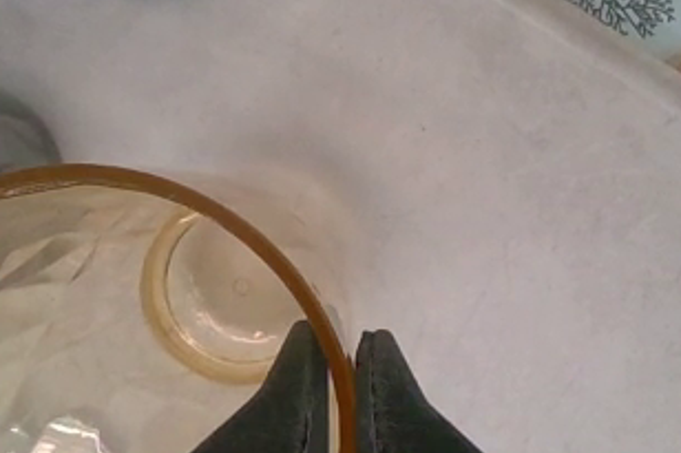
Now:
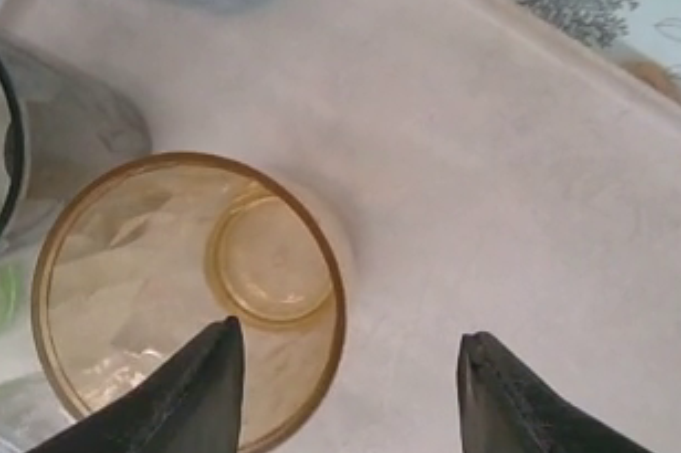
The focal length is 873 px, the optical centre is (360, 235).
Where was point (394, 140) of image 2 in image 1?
[376, 157]
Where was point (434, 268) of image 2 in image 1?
[428, 319]
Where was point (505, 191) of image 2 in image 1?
[517, 221]
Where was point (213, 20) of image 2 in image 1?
[137, 3]
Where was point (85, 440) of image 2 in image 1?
on the gripper
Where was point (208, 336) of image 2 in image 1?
on the gripper
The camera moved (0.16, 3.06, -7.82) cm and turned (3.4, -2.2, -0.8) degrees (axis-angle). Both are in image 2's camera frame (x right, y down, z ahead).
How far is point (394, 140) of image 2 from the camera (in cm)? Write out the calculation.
Match in image 1: (376, 157)
Lens distortion: small
Without the rotation = (376, 157) rotated by (-3.4, 2.2, 0.8) degrees = (410, 209)
Shift in y = 209 - 140 = 69 px
Pixels from centre = 209 - 235 = -26 px
Depth = (focal length * move down - pixels from centre * move ahead) / shift = (873 * 3.06 - (-26) * (-7.82)) / 69 = (2671.38 - 203.32) / 69 = 2468.06 / 69 = 35.8 cm
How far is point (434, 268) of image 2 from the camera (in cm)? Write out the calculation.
Match in image 1: (428, 319)
Lens distortion: small
Without the rotation = (428, 319) rotated by (-3.4, 2.2, 0.8) degrees = (461, 373)
Shift in y = 373 - 268 = 105 px
Pixels from centre = 373 - 235 = 138 px
Depth = (focal length * move down - pixels from centre * move ahead) / shift = (873 * 3.06 - 138 * (-7.82)) / 105 = (2671.38 - (-1079.16)) / 105 = 3750.54 / 105 = 35.7 cm
